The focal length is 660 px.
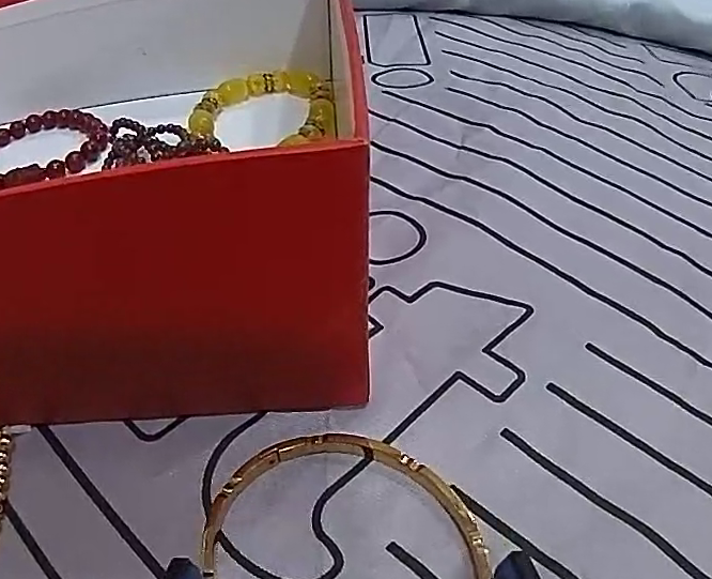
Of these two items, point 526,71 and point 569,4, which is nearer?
point 526,71

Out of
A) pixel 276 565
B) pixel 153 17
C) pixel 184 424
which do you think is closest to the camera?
pixel 276 565

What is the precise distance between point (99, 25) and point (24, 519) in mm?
210

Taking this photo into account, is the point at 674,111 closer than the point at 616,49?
Yes

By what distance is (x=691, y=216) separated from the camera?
20.7 centimetres

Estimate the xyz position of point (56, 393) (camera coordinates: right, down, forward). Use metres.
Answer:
(-0.068, 0.021, 0.138)

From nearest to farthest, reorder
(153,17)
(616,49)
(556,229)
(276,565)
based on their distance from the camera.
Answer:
(276,565) → (556,229) → (153,17) → (616,49)

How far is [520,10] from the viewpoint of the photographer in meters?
0.346

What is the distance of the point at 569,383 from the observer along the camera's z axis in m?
0.154

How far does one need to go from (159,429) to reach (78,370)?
0.079 ft

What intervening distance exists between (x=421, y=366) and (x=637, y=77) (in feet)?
0.733

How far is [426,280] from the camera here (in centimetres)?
18.2

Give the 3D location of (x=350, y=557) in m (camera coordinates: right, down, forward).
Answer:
(-0.001, 0.052, 0.123)

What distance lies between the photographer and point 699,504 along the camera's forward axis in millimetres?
127

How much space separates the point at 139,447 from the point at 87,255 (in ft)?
0.167

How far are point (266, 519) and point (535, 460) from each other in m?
0.059

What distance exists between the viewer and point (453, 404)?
0.492ft

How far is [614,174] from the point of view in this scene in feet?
0.738

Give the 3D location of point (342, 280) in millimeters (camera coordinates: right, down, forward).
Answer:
(-2, -2, 125)

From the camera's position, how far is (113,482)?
0.136 metres

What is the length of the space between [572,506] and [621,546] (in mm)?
14

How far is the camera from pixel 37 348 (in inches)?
5.05

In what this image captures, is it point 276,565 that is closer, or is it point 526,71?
point 276,565
